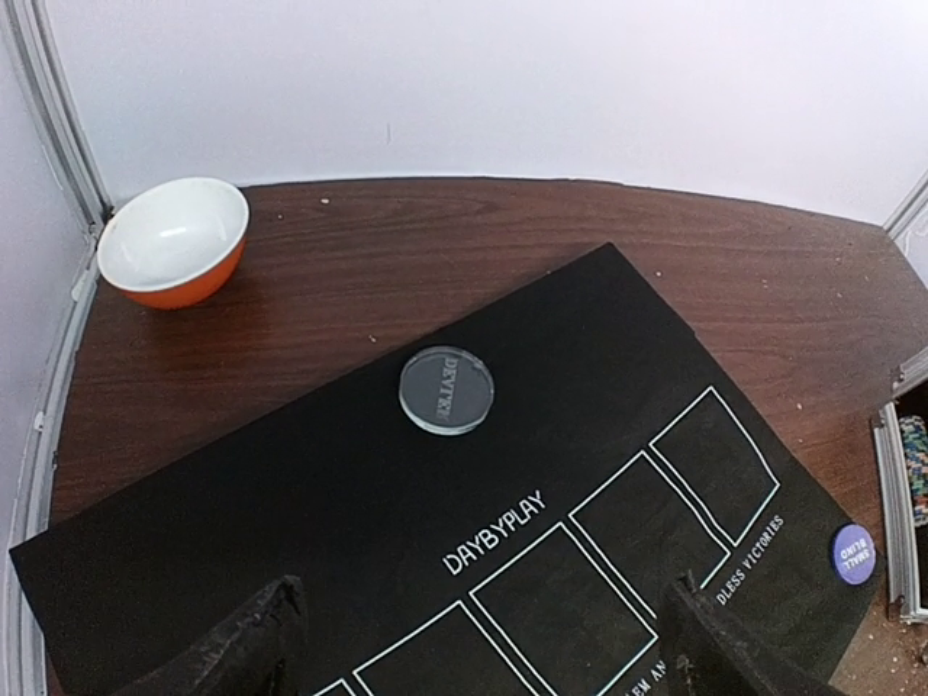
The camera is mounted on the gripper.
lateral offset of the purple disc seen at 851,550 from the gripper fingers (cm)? For the purple disc seen at 851,550: 27.9cm right.
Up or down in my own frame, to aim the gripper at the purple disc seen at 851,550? It's down in the gripper's frame.
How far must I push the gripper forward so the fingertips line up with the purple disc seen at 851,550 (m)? The purple disc seen at 851,550: 0.131m.
